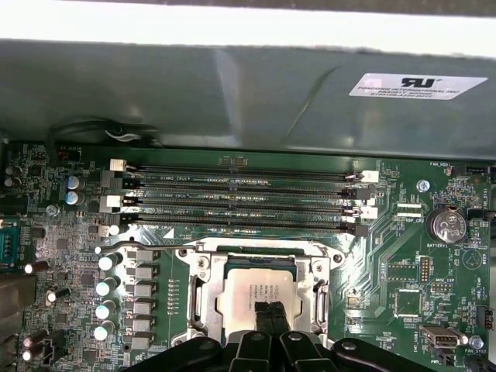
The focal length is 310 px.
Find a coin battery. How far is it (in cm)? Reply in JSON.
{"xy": [449, 226], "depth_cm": 18.3}
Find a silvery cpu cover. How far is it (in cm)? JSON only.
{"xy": [319, 297], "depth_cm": 18.1}
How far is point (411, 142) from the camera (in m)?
0.155
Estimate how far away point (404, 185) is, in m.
0.190
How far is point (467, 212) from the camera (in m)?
0.189
